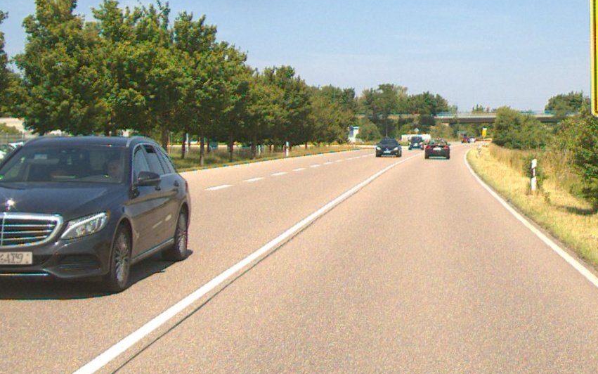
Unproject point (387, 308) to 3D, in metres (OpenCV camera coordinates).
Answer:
(0.79, 1.04, 10.19)

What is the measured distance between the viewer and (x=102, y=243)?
1209cm

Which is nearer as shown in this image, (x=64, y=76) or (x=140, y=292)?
(x=140, y=292)

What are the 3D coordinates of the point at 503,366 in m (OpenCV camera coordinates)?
(1.37, 1.15, 7.56)

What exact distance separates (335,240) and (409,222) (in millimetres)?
3523

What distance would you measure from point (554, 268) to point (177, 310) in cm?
518

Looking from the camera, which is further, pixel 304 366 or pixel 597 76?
pixel 597 76

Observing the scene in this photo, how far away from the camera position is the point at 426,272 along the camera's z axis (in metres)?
12.8

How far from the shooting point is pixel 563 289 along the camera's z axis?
1138cm

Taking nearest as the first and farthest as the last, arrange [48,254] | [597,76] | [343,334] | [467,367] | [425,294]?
[467,367] < [343,334] < [425,294] < [48,254] < [597,76]

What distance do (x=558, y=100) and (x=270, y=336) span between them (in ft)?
48.2

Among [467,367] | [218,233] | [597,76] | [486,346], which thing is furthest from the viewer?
[597,76]

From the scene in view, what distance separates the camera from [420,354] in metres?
7.94

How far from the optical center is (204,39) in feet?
216

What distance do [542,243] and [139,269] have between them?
6.52m

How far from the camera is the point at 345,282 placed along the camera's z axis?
11.9 meters

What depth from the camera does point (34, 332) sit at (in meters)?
9.02

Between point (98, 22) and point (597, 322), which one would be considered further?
point (98, 22)

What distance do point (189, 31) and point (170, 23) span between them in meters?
1.98

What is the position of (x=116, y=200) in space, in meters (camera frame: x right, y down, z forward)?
(-1.89, 0.13, 12.19)

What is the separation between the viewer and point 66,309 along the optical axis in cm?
1027

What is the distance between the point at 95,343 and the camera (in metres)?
8.53

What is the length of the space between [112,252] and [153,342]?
3.67m
